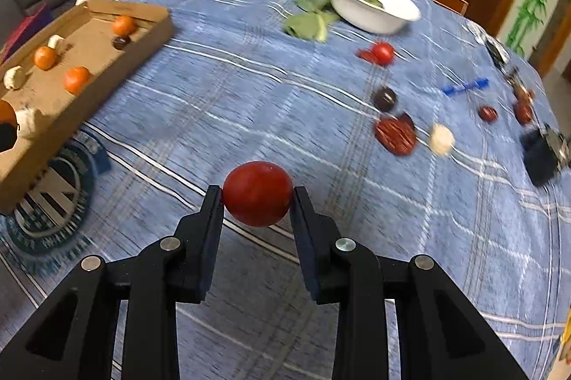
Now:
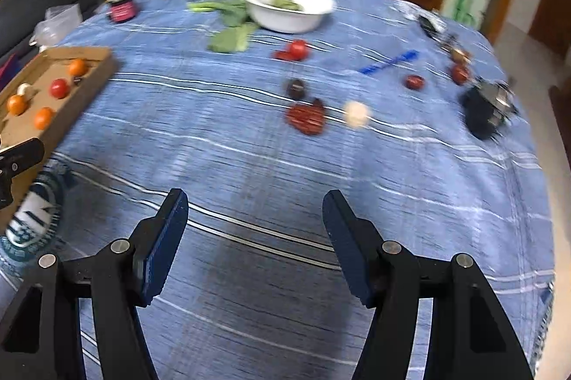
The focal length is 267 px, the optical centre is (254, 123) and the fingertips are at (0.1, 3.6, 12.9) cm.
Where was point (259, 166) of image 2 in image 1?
[343, 182]
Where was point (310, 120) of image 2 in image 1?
[399, 137]
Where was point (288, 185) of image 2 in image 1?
[373, 209]
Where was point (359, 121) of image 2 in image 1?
[443, 148]
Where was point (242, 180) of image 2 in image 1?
[325, 197]
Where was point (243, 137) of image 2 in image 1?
[327, 144]
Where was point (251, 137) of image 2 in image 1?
[336, 146]
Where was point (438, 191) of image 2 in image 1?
[500, 234]
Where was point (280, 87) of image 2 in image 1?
[365, 93]
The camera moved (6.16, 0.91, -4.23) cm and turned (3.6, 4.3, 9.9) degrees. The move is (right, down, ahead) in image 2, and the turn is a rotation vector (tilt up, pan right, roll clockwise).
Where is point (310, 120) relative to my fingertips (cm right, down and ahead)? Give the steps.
Match in image 1: (399, 137)
Lens distortion: too large to triangulate
Depth by eye ≈ 26.1 cm
Right of the camera = (x - centre x) · depth / focal length = (310 - 254) · 26.1 / 267 = 5.5 cm
Down from the camera = (y - centre y) · depth / focal length = (120 - 123) · 26.1 / 267 = -0.3 cm
From the fingertips = (right, down, depth) - fingertips = (5.5, -0.3, 26.1) - (0.1, 3.6, 12.9) = (5.4, -3.9, 13.2) cm
Between the fingers? no
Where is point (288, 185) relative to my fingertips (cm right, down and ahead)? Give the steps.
Match in image 1: (373, 209)
Lens distortion: too large to triangulate
Depth by eye ≈ 23.4 cm
Right of the camera ≈ 3.1 cm
Down from the camera ≈ 5.6 cm
From the fingertips = (right, down, depth) - fingertips = (3.1, 5.6, 23.4) - (0.1, 3.6, 12.9) = (3.0, 2.0, 10.5) cm
Between the fingers? no
